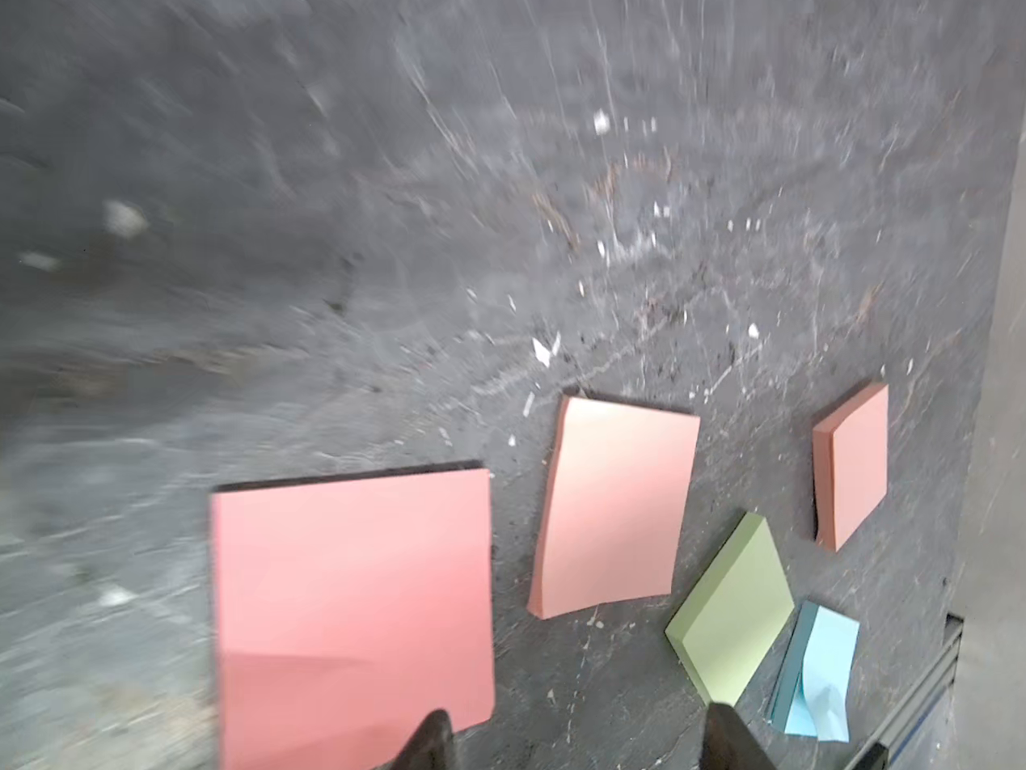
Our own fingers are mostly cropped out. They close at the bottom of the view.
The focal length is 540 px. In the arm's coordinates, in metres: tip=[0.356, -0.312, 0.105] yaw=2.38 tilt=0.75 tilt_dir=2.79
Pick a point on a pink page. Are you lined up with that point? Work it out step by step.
Pink page: at (351, 614)
Spot straight below the gripper: (390, 578)
Offset right in the picture ≈ -0.011 m
Offset up in the picture ≈ -0.007 m
Picture right, in the arm's axes = (cos(yaw), sin(yaw)) = (cos(2.38), sin(2.38)) = (-0.724, 0.690)
Picture up, in the arm's axes = (-sin(yaw), cos(yaw)) = (-0.690, -0.724)
Move = offset right × picture right + offset up × picture up = -0.011 × (-0.724, 0.690) + (-0.007) × (-0.690, -0.724) = (0.013, -0.003) m
New position = tip + move = (0.356, -0.312) + (0.013, -0.003) = (0.369, -0.315) m
Length of the move = √(0.013² + (-0.003)²) = 0.013 m
Lined up (within 0.02 m)? 0.013 < 0.02, so yes
